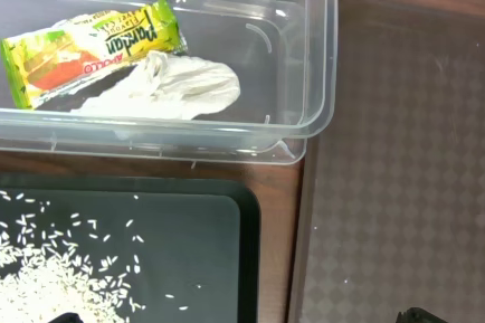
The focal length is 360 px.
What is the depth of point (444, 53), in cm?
33.2
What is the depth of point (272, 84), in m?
0.308
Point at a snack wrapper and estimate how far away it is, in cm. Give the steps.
Position in the image: (63, 56)
Endpoints: (7, 77), (177, 25)
Size in the image = sqrt((177 - 7)^2 + (77 - 25)^2) = 178 px
Real size: about 13.3 cm
Distance = focal length * real size / size in the image = 360 * 13.3 / 178 = 26.9 cm
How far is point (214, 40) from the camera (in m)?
0.305
